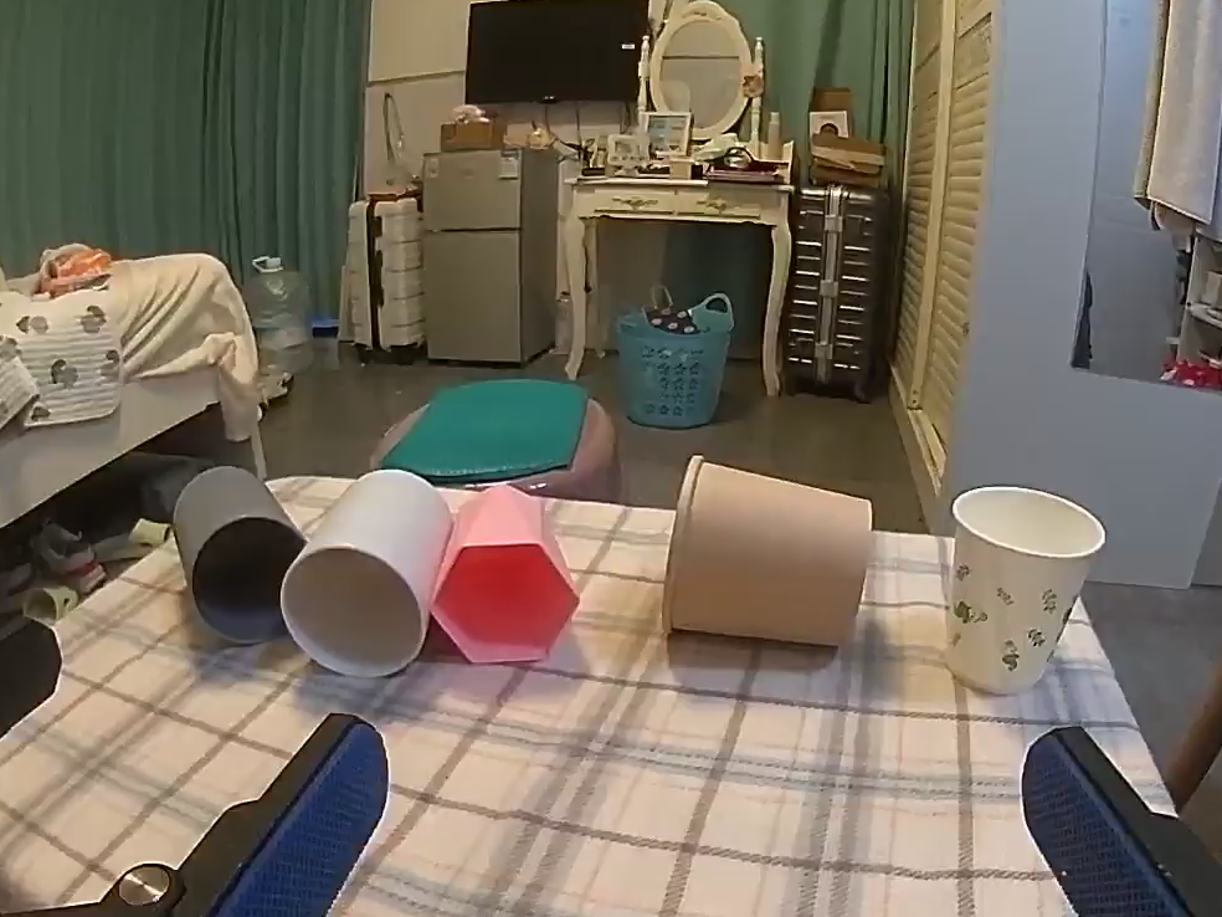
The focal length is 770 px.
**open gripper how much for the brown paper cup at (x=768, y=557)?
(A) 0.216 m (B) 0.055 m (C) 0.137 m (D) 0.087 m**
(D)

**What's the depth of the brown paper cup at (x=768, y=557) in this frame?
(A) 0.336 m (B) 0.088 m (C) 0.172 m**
(A)

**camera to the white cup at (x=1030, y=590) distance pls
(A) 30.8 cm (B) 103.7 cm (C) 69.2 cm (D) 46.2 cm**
(A)

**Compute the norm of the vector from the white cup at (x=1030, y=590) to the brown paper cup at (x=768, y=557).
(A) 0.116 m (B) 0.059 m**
(A)

